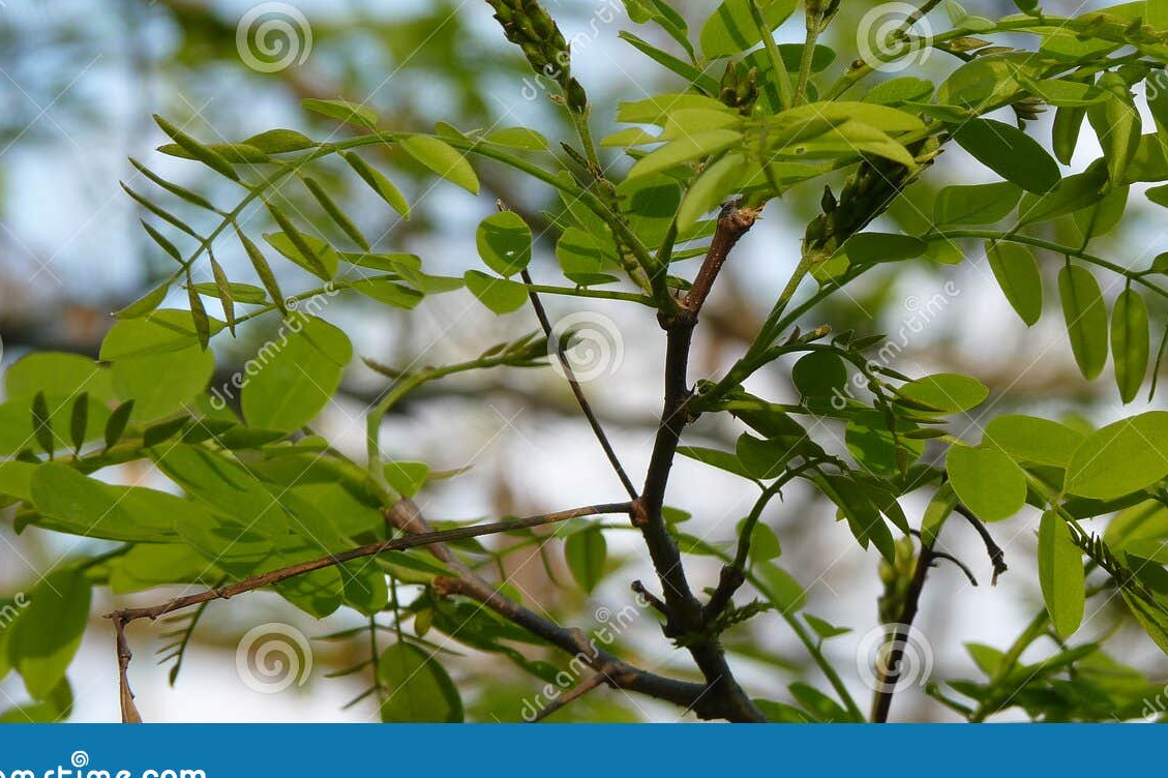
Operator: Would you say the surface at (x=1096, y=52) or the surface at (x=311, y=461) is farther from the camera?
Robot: the surface at (x=311, y=461)
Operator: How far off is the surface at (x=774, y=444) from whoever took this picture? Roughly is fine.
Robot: 30 centimeters
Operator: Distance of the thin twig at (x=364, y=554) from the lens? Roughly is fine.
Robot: 30 centimeters
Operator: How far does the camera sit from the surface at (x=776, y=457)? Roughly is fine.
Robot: 30 centimeters
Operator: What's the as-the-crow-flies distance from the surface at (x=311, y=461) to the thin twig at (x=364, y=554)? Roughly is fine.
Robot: 4 centimeters
